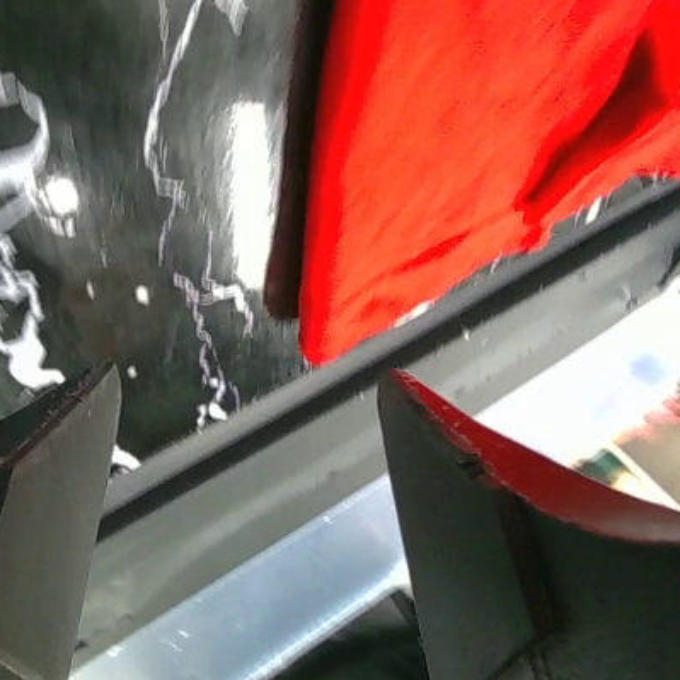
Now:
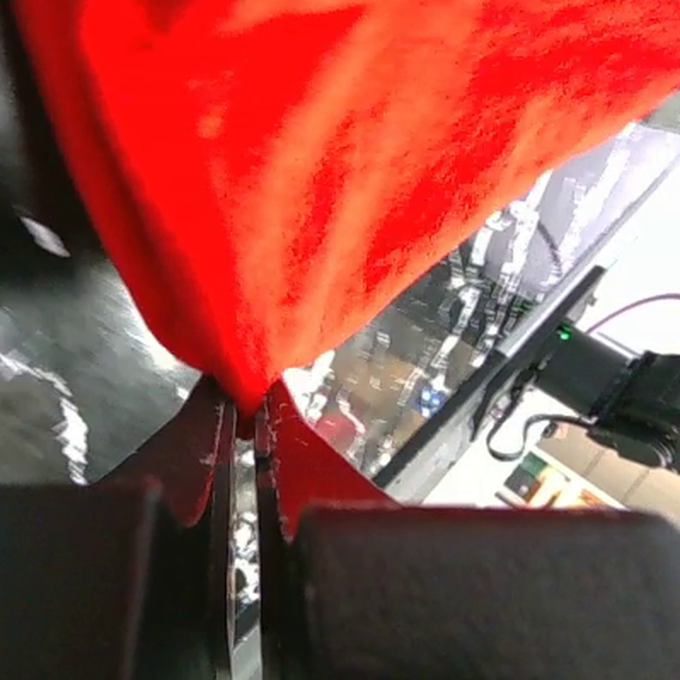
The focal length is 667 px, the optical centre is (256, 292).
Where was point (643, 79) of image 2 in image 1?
out of view
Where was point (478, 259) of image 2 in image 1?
out of view
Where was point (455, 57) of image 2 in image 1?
out of view
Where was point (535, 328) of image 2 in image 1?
out of view
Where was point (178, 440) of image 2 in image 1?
on the gripper
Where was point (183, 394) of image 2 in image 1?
moved
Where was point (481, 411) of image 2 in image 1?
out of view
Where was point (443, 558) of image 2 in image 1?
on the gripper
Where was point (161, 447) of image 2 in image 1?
on the gripper
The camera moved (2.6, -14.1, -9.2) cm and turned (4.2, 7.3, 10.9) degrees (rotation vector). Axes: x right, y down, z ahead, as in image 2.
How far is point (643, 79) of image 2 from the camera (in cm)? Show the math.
Match in image 1: out of view, so can't triangulate
Estimated depth ~ 21.4 cm
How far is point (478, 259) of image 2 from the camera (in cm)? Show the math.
Match in image 1: out of view, so can't triangulate
Estimated depth ~ 33.1 cm
